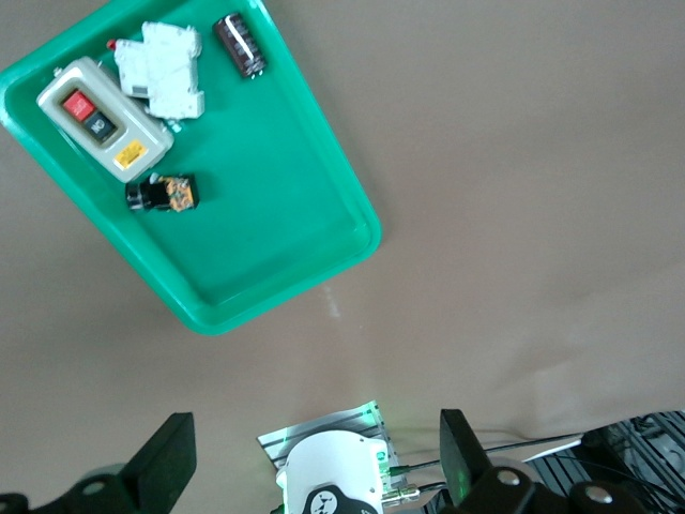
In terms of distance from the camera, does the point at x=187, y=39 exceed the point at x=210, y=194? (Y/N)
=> N.
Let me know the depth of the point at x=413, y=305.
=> 564 mm.
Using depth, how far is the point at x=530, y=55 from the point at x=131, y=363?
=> 608 mm.
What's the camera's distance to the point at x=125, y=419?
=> 589 mm.
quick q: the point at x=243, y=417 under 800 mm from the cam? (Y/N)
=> Y.
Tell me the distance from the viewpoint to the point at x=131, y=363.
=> 548 mm.
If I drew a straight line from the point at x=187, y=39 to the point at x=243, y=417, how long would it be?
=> 497 mm.
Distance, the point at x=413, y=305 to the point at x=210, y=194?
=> 296 mm.
